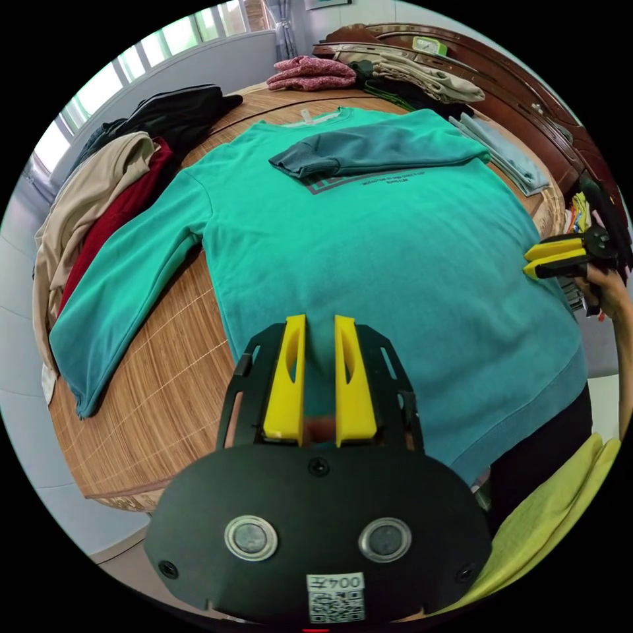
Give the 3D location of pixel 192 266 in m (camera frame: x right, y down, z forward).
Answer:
(-0.169, -0.075, 0.210)

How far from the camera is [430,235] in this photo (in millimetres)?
191

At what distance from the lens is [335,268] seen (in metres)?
0.186

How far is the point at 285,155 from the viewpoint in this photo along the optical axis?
23.0cm

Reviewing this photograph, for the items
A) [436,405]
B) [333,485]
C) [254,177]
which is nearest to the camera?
[333,485]

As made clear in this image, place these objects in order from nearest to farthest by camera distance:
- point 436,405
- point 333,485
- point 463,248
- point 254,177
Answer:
point 333,485 < point 436,405 < point 463,248 < point 254,177

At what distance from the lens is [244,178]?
237 mm

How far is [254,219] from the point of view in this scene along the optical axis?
0.210 metres

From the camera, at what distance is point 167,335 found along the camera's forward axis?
18.8cm

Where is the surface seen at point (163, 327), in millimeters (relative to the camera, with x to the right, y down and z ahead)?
(-202, 7, 191)

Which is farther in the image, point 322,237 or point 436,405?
point 322,237

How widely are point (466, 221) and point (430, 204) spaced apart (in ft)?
0.198

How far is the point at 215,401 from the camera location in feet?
0.547

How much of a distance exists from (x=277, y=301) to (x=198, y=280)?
119 millimetres

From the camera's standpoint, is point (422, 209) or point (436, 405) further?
point (422, 209)

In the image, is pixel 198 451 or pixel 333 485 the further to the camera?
pixel 198 451

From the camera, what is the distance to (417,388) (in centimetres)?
15.2

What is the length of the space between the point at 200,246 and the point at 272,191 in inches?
5.05

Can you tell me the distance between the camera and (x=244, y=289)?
0.185 metres

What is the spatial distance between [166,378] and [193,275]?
0.446ft

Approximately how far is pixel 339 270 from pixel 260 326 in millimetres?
97

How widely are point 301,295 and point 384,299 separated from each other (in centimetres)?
8.2

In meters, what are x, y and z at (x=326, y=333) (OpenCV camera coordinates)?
(0.007, 0.010, 0.172)
